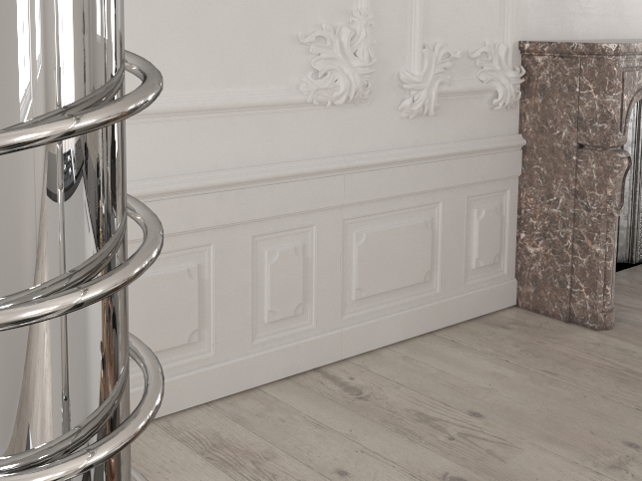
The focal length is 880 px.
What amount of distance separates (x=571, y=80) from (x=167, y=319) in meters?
2.03

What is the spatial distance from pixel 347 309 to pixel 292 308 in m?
0.30

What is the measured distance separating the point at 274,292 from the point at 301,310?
0.54 ft

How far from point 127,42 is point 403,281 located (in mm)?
1591

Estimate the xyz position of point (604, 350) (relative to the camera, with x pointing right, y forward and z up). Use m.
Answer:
(1.15, 3.72, -0.44)

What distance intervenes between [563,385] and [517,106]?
1.31 metres

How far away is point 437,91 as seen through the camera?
140 inches

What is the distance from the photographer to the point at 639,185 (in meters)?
4.90

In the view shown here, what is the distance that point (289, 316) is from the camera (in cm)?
331

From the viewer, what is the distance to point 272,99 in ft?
10.00

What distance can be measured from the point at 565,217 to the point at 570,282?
0.29 m

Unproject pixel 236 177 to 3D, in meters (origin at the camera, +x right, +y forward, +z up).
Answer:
(-0.29, 3.00, 0.21)

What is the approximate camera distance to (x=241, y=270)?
3.13 m

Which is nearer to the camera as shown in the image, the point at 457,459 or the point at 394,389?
the point at 457,459

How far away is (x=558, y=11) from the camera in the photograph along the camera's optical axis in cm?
409

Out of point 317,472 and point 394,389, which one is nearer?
point 317,472

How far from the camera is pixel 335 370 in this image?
345 cm

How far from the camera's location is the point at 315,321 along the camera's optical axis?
3.42 meters

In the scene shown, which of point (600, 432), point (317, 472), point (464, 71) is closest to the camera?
point (317, 472)

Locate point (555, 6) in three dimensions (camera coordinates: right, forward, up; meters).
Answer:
(1.10, 4.07, 1.09)

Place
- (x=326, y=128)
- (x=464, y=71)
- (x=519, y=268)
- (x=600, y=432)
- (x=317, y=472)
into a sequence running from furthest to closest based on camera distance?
(x=519, y=268)
(x=464, y=71)
(x=326, y=128)
(x=600, y=432)
(x=317, y=472)

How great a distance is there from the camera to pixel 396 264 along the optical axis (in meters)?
3.64

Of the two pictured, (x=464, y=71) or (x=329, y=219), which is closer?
(x=329, y=219)
